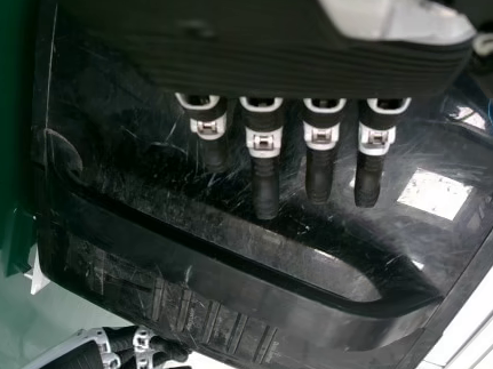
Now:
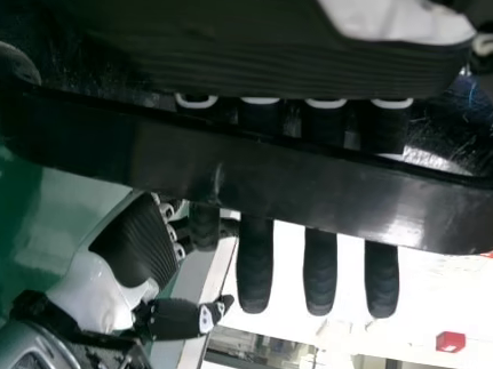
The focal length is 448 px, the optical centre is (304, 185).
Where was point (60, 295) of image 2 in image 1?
out of view
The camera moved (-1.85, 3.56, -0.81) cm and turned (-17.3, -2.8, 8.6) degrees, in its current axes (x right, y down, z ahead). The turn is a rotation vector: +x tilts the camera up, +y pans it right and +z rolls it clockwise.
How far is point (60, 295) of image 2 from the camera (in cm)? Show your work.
Same point in image 1: out of view, so can't triangulate
Depth by eye ≈ 23.4 cm
